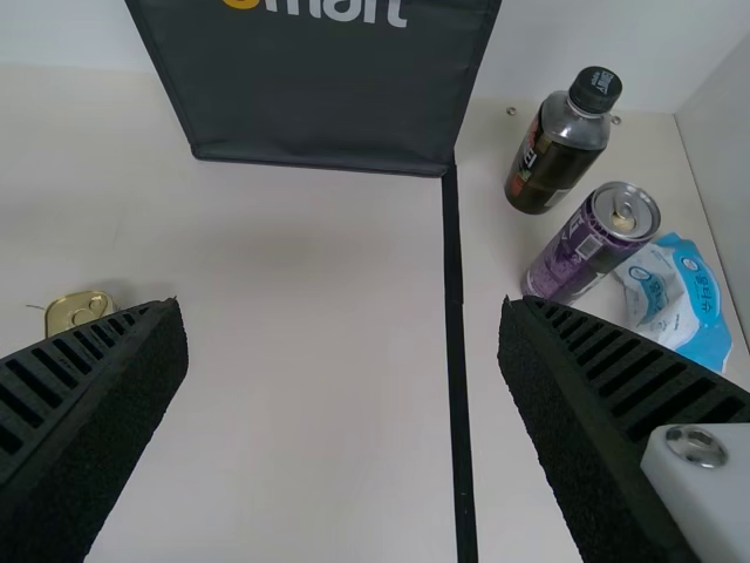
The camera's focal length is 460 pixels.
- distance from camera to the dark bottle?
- 0.430 m
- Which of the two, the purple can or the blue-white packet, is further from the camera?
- the blue-white packet
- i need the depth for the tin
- 0.397 m
